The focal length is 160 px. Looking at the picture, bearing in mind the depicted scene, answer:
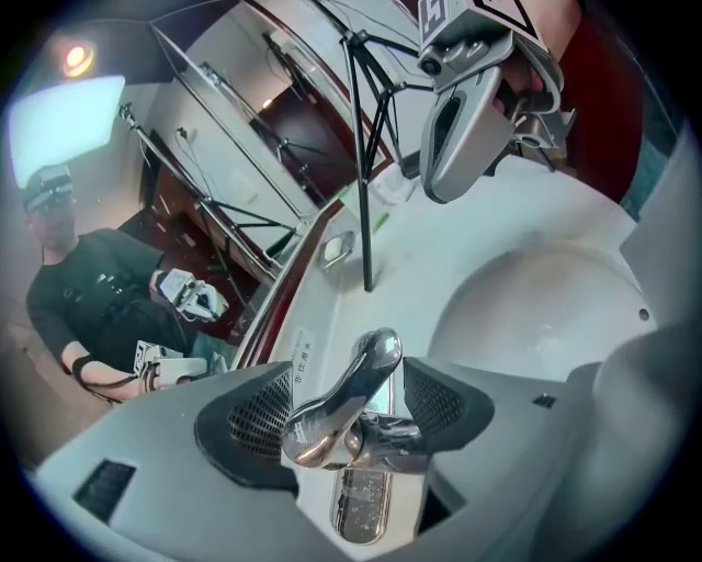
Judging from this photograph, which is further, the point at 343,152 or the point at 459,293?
the point at 343,152

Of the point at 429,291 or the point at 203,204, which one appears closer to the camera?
the point at 429,291

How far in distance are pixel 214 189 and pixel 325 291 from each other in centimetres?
85.0

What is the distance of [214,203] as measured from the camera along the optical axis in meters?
0.446

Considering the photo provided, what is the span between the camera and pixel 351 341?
0.261m

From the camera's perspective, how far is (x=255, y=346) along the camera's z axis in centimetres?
18.0

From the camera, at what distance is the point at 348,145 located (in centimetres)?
57.1

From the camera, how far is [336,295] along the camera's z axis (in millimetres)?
356

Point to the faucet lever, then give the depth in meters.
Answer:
(352, 391), 0.087 meters

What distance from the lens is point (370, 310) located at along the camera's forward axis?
28.7 centimetres

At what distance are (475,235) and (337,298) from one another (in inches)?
11.62

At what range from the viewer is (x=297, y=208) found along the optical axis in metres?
0.731

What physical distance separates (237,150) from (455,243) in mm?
915

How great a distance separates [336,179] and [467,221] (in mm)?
564

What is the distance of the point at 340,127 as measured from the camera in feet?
1.749

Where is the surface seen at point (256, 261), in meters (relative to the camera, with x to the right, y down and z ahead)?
(-0.244, -0.044, 0.406)

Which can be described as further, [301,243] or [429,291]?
[301,243]

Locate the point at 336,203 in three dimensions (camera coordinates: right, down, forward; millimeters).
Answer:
(-33, -209, 440)
